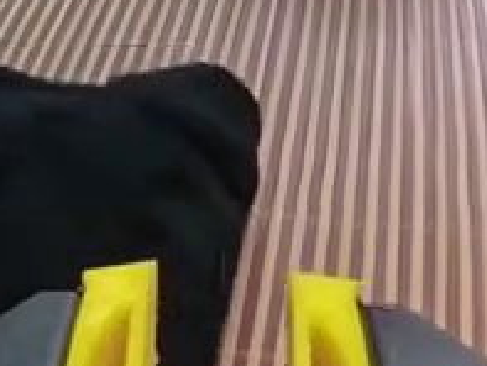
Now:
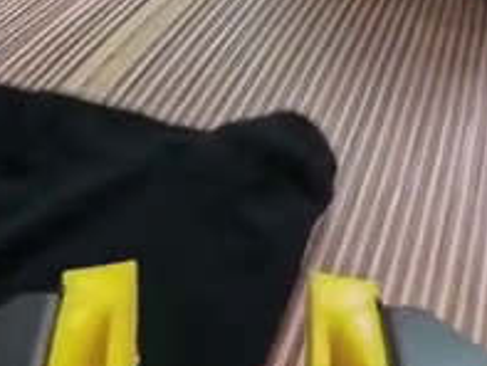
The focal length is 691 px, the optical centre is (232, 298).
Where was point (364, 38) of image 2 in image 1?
out of view
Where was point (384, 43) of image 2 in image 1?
out of view
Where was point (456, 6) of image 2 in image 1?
out of view
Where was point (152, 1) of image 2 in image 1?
out of view
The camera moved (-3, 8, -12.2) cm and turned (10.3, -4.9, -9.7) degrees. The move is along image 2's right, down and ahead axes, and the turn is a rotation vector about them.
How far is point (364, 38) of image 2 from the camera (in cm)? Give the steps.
In image 1: out of view, so can't triangulate
Depth by eye ≈ 62.3 cm
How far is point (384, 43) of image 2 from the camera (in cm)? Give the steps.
In image 1: out of view, so can't triangulate
Depth by eye ≈ 62.0 cm
